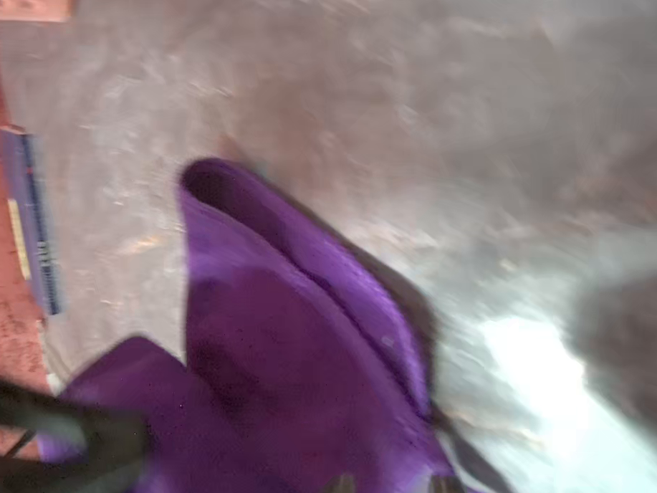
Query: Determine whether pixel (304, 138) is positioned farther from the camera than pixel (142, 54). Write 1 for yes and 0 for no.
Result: 0
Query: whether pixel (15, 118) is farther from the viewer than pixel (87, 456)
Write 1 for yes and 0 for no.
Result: 1
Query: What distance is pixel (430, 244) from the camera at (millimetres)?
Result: approximately 133 millimeters
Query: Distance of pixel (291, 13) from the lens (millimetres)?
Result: approximately 161 millimeters
